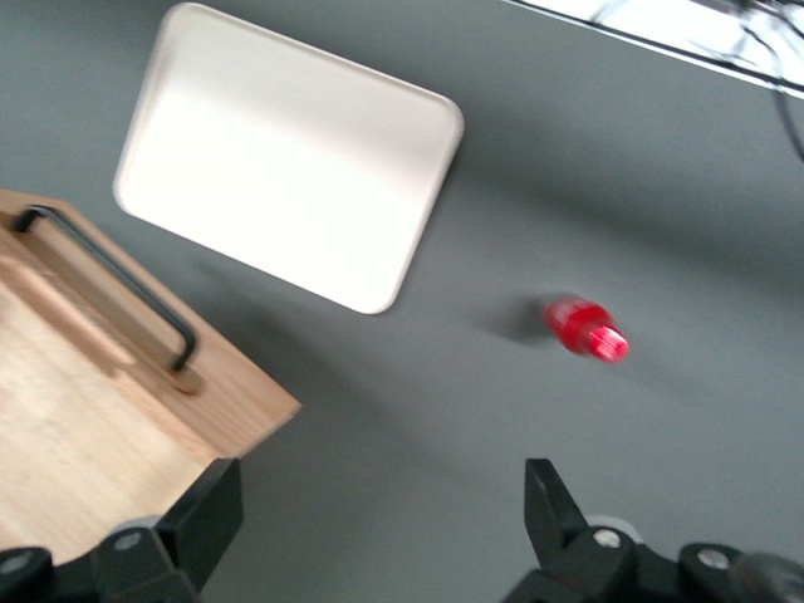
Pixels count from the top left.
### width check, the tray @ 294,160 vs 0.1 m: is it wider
yes

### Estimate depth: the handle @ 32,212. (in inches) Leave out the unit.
13.8

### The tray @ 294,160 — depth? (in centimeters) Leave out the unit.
59.4

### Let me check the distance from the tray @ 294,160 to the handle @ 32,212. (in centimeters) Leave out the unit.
30.0

